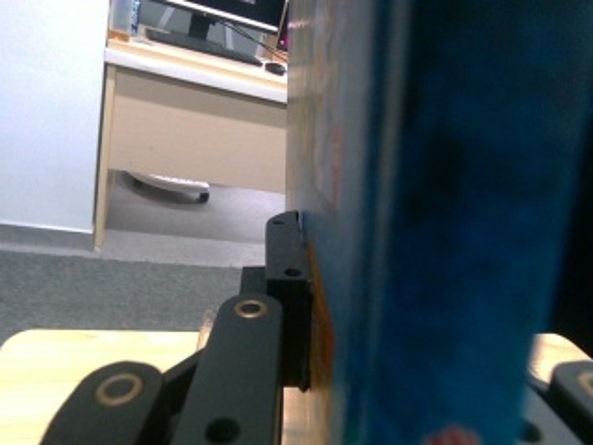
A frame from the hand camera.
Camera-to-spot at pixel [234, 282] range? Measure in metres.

Somewhere near 1.50 meters.

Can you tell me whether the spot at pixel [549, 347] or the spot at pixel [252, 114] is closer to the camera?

The spot at pixel [549, 347] is closer to the camera.

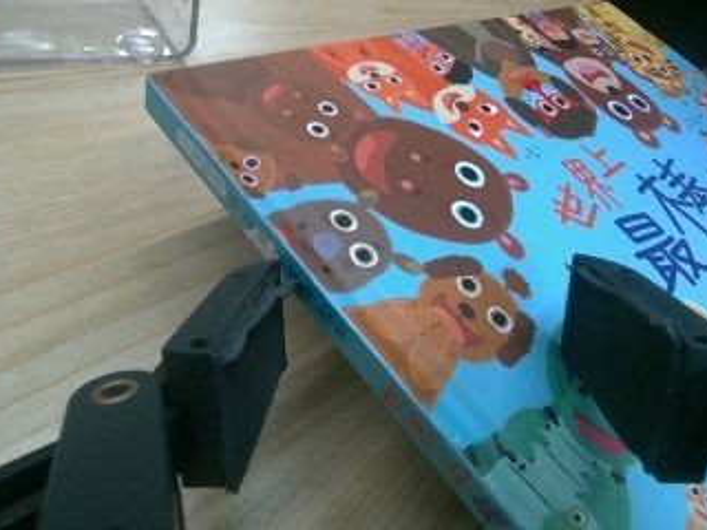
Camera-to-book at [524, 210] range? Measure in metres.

Somewhere near 0.13 meters.

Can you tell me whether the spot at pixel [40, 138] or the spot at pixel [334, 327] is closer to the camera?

The spot at pixel [334, 327] is closer to the camera.

